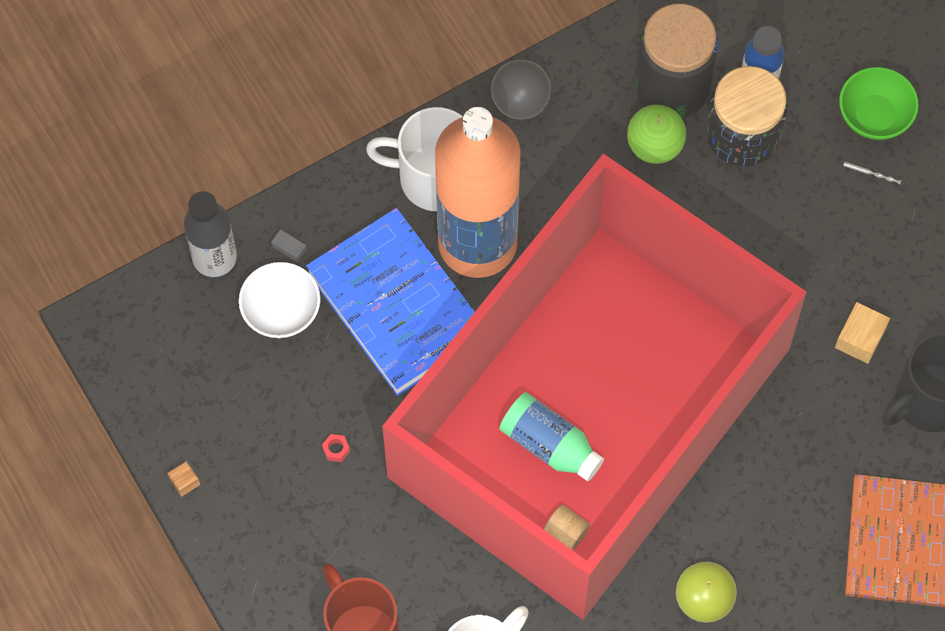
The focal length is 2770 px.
Relative to the camera, the nut at (336, 440) sits at a depth of 2.97 metres.
The distance between the lens and the ball at (520, 89) is 3.06 metres.
The distance from the camera to the cylinder at (567, 527) is 2.90 metres.
In camera coordinates, the spot at pixel (861, 133) has a depth of 3.08 metres.
